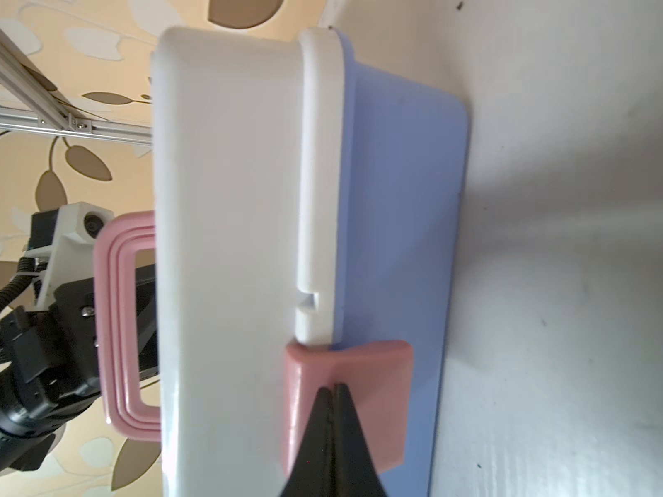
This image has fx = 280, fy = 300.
Of pixel x=364, y=279 and pixel x=58, y=348, the camera is farther from pixel x=58, y=348.
Of pixel x=263, y=427 and pixel x=56, y=232, the camera is farther from pixel x=56, y=232.
Of pixel x=67, y=150 and pixel x=224, y=366, the camera is farther from pixel x=67, y=150.
In camera coordinates, pixel x=69, y=263 has a depth of 22.1 centimeters.
